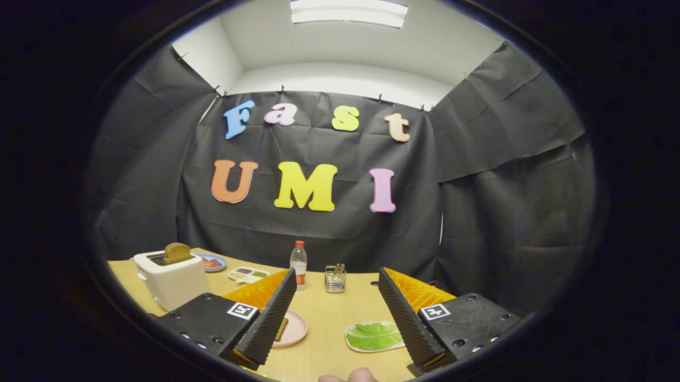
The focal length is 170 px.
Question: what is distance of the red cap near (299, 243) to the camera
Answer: 0.570 m.

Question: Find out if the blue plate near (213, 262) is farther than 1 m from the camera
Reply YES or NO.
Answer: NO.

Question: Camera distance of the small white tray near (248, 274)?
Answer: 0.561 m.

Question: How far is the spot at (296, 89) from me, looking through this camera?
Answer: 1.124 m.

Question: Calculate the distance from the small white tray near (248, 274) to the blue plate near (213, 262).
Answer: 0.207 m.

